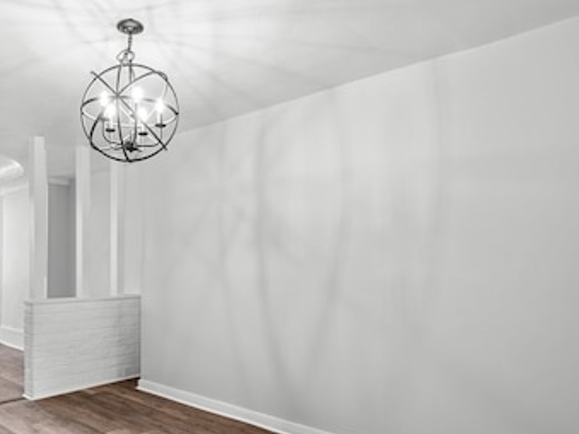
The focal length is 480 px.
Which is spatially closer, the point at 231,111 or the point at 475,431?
the point at 475,431

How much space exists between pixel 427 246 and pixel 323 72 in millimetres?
1310

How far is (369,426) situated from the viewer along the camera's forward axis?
3.20m

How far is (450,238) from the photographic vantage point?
3056 millimetres

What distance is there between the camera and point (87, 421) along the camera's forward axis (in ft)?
11.7

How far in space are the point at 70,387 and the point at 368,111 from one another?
12.1 feet

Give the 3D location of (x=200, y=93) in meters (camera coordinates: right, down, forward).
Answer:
(-0.67, -0.89, 3.57)

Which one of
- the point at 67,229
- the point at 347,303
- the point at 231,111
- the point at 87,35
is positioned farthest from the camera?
the point at 67,229

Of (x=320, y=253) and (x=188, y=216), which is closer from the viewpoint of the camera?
(x=320, y=253)

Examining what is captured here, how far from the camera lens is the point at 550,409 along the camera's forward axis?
2.67 m

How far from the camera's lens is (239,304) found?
13.0ft

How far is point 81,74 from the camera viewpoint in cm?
315

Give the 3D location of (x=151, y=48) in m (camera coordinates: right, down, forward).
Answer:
(-0.83, -0.97, 2.83)

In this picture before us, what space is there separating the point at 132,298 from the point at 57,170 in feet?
8.05

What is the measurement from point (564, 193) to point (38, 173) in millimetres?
4386

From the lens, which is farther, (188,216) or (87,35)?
(188,216)

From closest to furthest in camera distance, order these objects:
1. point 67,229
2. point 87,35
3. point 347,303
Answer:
point 87,35 < point 347,303 < point 67,229

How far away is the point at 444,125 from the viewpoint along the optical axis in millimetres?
3148

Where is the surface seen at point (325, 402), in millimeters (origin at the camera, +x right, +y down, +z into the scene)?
(243, 1342, 3405)

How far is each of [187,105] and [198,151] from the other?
663 mm

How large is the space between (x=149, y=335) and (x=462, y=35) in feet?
12.0

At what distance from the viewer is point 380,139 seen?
133 inches

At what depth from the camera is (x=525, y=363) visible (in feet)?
9.06
